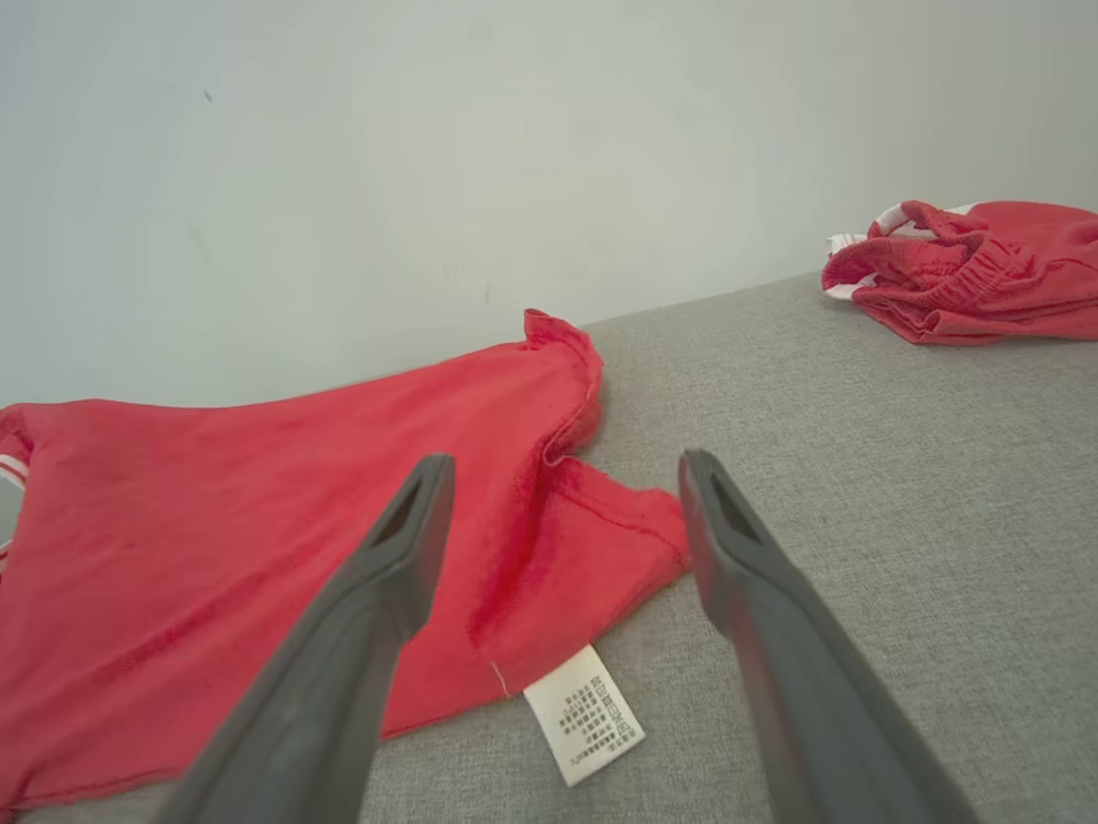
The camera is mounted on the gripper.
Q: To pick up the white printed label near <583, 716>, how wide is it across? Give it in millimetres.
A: 25 mm
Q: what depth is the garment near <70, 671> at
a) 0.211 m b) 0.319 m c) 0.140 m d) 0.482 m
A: a) 0.211 m
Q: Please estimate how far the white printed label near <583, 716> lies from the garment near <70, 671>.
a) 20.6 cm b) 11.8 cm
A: a) 20.6 cm
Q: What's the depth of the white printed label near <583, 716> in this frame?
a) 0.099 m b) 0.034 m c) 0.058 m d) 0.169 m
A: d) 0.169 m
